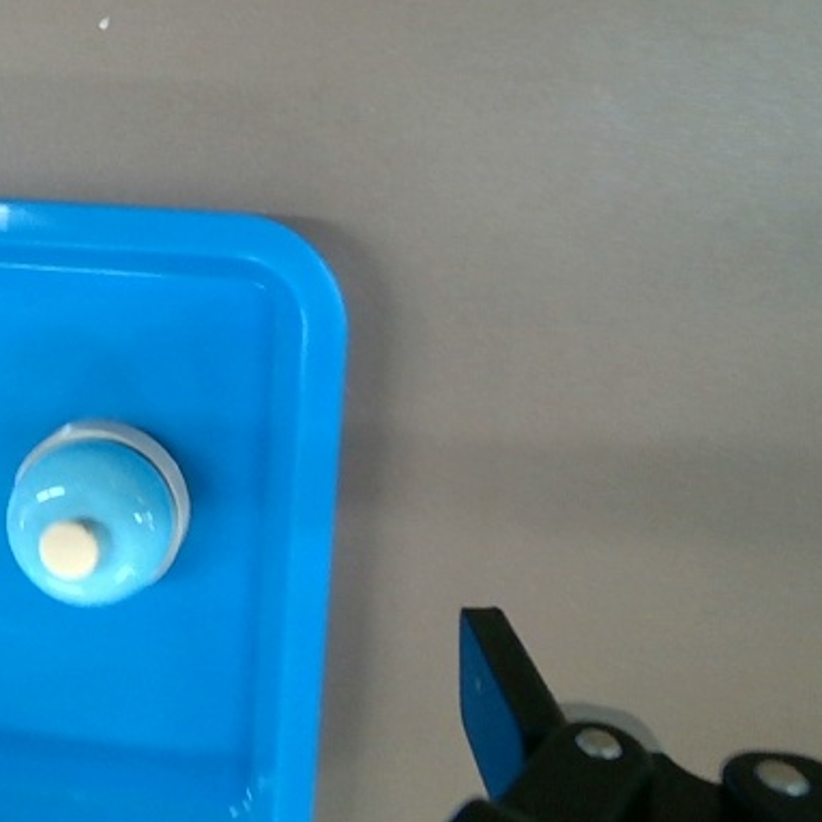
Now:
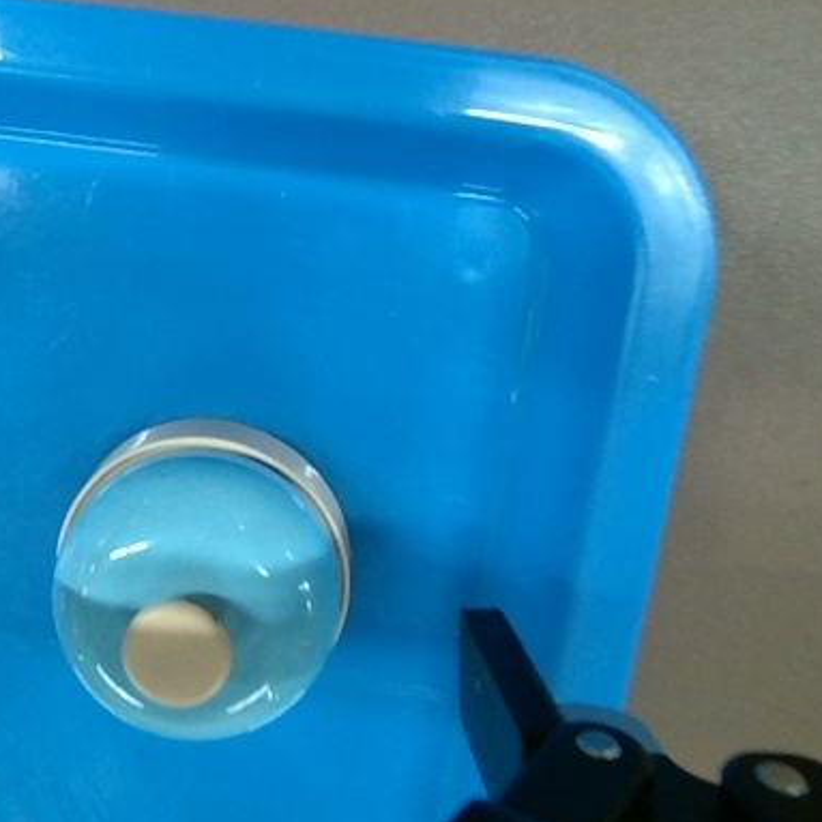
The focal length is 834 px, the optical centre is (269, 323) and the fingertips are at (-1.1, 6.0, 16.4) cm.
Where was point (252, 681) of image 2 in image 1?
[115, 565]
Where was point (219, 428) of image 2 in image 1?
[101, 424]
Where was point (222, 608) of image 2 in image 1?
[93, 524]
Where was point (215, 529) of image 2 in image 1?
[93, 481]
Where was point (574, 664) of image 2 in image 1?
[296, 549]
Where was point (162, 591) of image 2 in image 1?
[61, 516]
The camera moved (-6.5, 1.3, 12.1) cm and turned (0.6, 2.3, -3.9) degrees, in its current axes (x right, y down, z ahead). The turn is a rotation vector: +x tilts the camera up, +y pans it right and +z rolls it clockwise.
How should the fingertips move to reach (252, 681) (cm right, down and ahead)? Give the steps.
Match in image 1: (115, 565)
Lens distortion: small
With the camera's turn undone = (115, 565) rotated by (-0.6, -2.3, 3.9) degrees = (63, 564)
Parallax in x = 63 - 252 = -189 px
Pixels from centre = 63 - 269 = -206 px
Depth = (focal length × move right - pixels from centre × move ahead) / parallax = (834 × (-6.5) - (-206) × 12.1) / (-189) = (-5421 - (-2492.6)) / (-189) = -2928.4 / (-189) = 15.5 cm
Right of the camera = (x - centre x) × depth / focal length = (252 - 269) × 15.5 / 834 = -0.3 cm
Down from the camera = (y - centre y) × depth / focal length = (681 - 323) × 15.5 / 834 = 6.7 cm
From the fingertips = (right, down, depth) - fingertips = (-0.3, 6.7, 15.5) - (-1.1, 6.0, 16.4) = (0.8, 0.7, -0.9) cm
Would the fingertips close on that exact spot? yes
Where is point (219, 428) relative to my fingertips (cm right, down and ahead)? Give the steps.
Match in image 1: (101, 424)
Lens distortion: small
With the camera's turn undone = (101, 424) rotated by (-0.6, -2.3, 3.9) degrees = (59, 421)
Parallax in x = 59 - 219 = -160 px
Pixels from centre = 59 - 269 = -210 px
Depth = (focal length × move right - pixels from centre × move ahead) / parallax = (834 × (-6.5) - (-210) × 12.1) / (-160) = (-5421 - (-2541)) / (-160) = -2880 / (-160) = 18.0 cm
Right of the camera = (x - centre x) × depth / focal length = (219 - 269) × 18.0 / 834 = -1.1 cm
Down from the camera = (y - centre y) × depth / focal length = (428 - 323) × 18.0 / 834 = 2.3 cm
From the fingertips = (right, down, depth) - fingertips = (-1.1, 2.3, 18.0) - (-1.1, 6.0, 16.4) = (0.0, -3.7, 1.6) cm
Would the fingertips close on that exact spot? no
